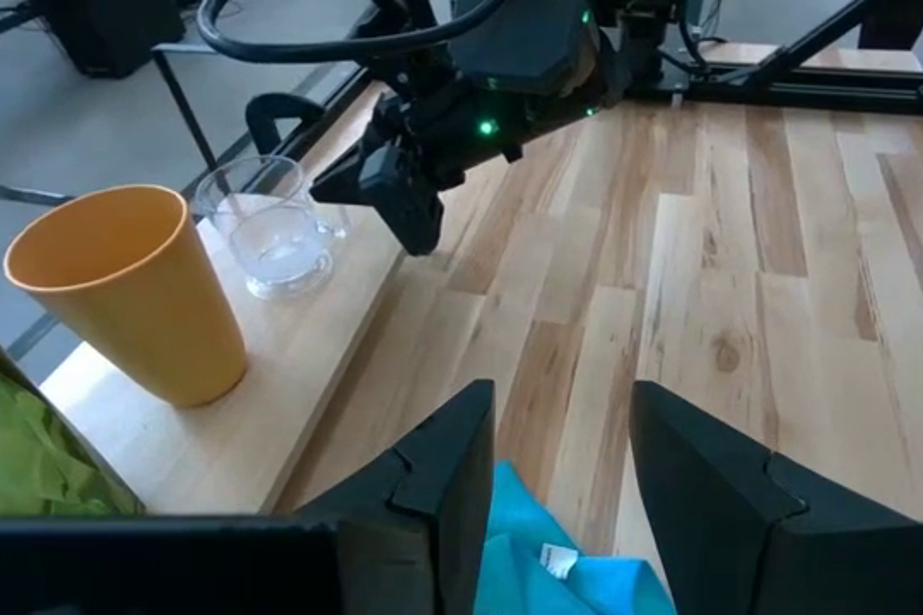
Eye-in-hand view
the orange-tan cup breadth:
3 inches
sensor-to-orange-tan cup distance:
12 inches
